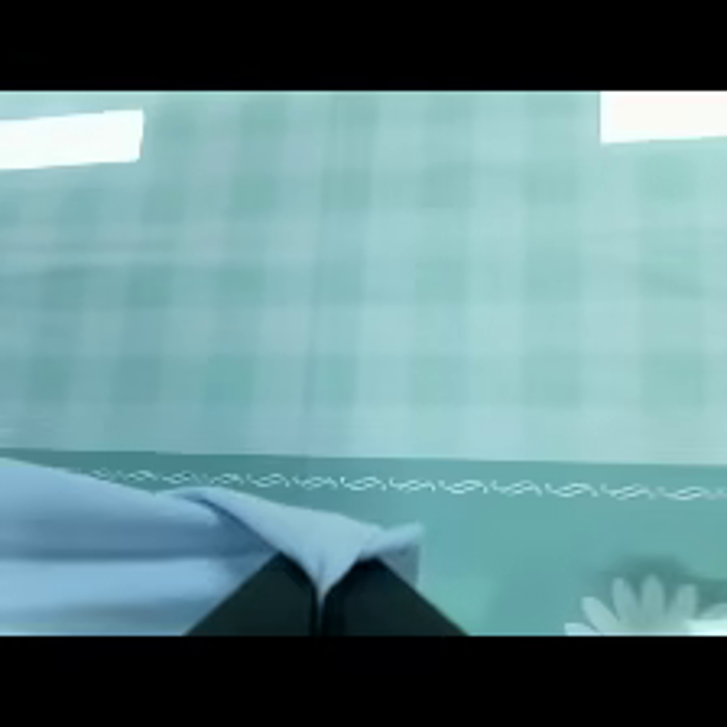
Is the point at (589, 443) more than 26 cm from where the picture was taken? Yes
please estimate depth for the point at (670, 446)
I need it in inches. Its depth is about 20 in.
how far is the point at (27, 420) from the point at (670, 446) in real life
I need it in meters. Around 0.49 m, point to point.
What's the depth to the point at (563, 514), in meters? 0.50 m.
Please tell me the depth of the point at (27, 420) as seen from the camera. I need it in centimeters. That's 61 cm.
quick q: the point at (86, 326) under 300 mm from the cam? No
